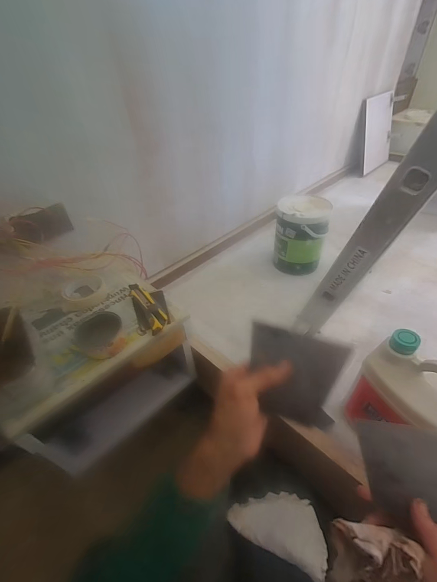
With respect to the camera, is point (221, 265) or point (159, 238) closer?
point (159, 238)

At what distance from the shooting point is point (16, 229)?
1.980ft

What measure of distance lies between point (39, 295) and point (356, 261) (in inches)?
27.41

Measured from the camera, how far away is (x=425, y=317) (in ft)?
2.572

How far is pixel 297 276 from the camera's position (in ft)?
3.153

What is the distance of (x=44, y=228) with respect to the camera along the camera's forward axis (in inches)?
25.24

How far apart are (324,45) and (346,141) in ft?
1.853

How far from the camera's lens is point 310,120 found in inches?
48.23

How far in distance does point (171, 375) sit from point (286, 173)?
3.310ft

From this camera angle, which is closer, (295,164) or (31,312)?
(31,312)

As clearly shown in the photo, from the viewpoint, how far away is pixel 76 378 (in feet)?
1.497

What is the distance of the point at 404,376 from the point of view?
0.431 metres

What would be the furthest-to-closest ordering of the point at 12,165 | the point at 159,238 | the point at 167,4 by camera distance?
1. the point at 159,238
2. the point at 167,4
3. the point at 12,165

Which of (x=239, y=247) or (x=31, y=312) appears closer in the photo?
(x=31, y=312)

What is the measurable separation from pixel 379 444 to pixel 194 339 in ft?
1.476

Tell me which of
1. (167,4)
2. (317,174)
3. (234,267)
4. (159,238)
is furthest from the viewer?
(317,174)

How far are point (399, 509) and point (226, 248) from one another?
94.8cm

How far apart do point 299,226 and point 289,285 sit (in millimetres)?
197

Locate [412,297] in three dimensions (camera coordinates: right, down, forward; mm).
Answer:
(606, 24, 855)

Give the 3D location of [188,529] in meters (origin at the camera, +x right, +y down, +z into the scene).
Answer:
(-0.035, 0.280, 0.299)

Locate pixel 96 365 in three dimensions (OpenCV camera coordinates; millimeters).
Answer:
(-215, 134, 470)

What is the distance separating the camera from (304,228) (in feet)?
2.787

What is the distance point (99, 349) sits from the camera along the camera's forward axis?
47.0cm
